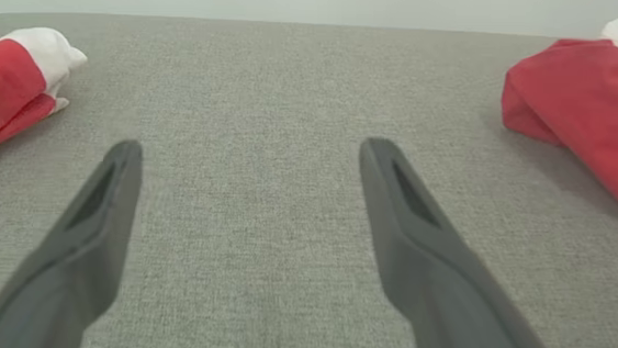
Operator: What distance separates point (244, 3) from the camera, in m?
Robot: 0.63
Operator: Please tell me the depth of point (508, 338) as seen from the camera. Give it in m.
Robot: 0.07
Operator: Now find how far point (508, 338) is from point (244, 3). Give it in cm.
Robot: 62
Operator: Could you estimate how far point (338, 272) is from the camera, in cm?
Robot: 24
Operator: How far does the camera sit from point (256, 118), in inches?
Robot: 13
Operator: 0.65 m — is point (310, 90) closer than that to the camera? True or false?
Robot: True.
